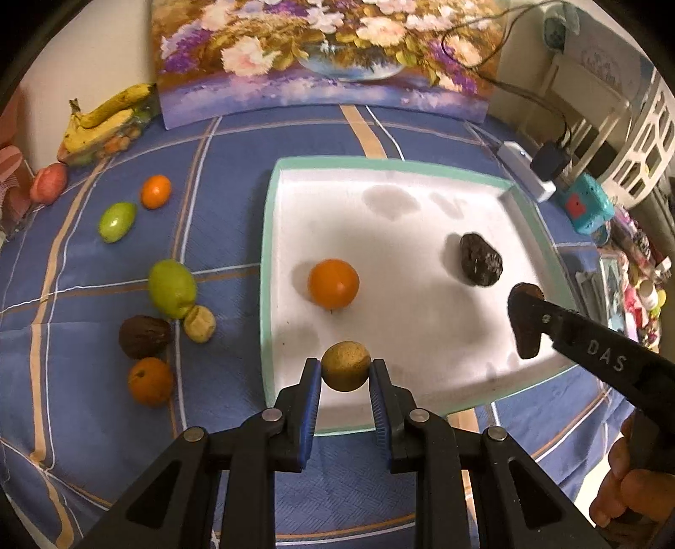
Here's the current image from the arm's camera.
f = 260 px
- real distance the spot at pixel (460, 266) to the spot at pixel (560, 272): 13 cm
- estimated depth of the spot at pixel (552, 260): 22 cm
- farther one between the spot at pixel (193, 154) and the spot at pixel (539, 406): The spot at pixel (193, 154)
